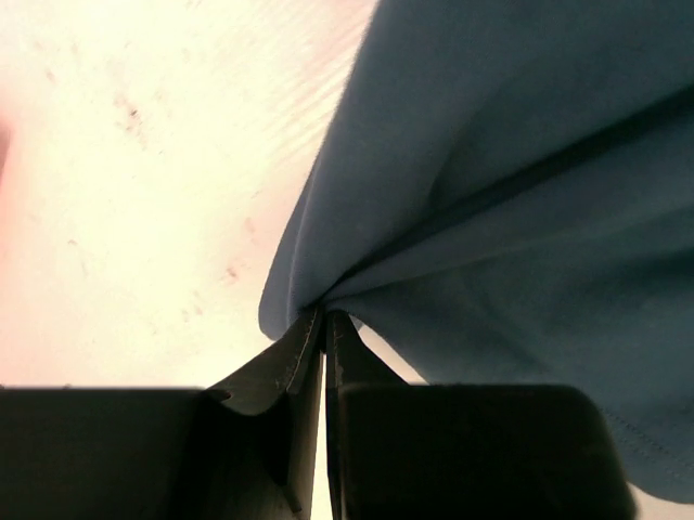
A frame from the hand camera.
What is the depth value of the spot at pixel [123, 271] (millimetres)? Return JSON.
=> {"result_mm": 236}
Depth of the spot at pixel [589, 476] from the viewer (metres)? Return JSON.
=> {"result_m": 0.030}
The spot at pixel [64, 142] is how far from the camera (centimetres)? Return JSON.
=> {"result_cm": 20.5}
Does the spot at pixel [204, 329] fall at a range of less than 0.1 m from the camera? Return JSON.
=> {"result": false}
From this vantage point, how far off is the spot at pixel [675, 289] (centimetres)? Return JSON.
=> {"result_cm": 14.4}
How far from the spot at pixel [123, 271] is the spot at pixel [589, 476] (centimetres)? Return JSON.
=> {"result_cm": 24.9}
